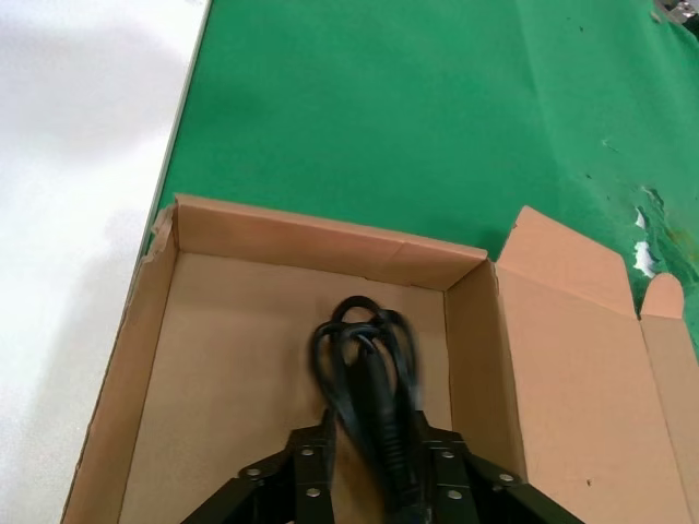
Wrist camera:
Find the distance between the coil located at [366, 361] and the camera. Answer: ~205 mm
